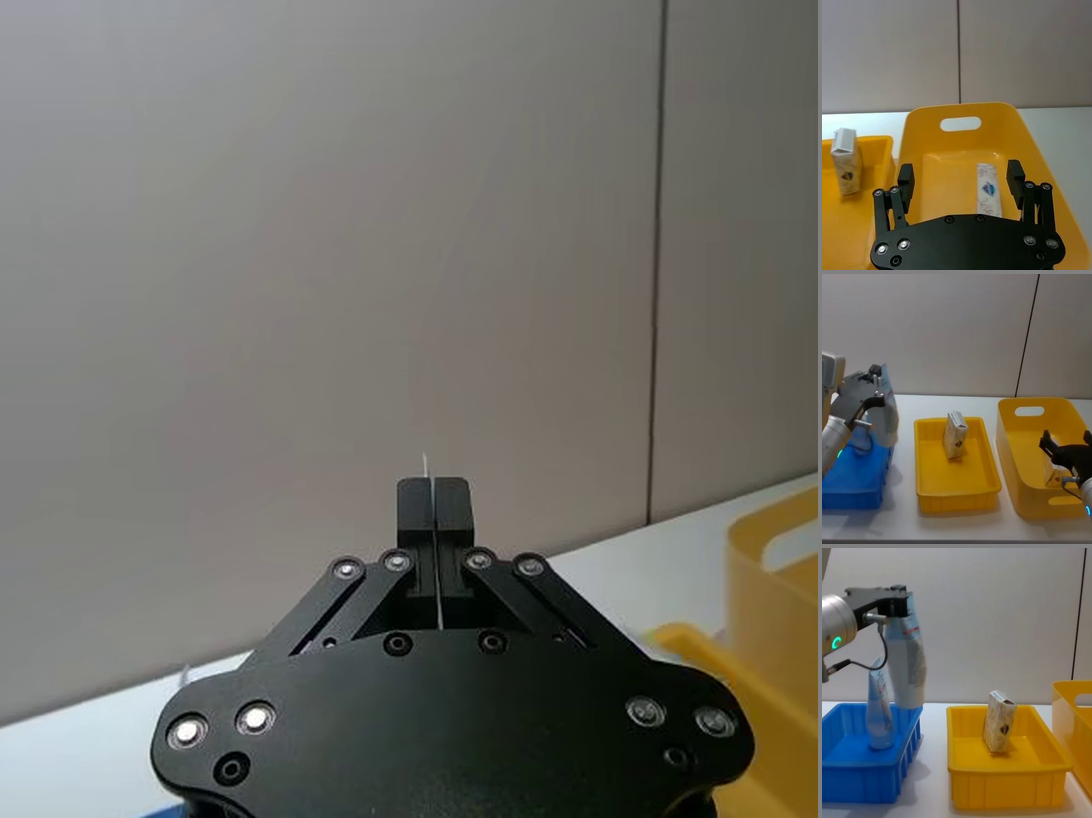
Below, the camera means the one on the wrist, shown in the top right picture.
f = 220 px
Which is farther away in this picture, the flat tube @ (988, 188) or pixel (907, 165)? Answer in a sentence.
As for the flat tube @ (988, 188) and pixel (907, 165), the farther away is the flat tube @ (988, 188).
Need depth of pixel (1021, 234) from the camera. Answer in a sentence.
Pixel (1021, 234) lies at roughly 0.112 metres from the camera.
How far away does pixel (982, 243) sit from the point where this was shot? Answer in a sentence.
The distance from the camera to pixel (982, 243) comes out to 0.107 metres.
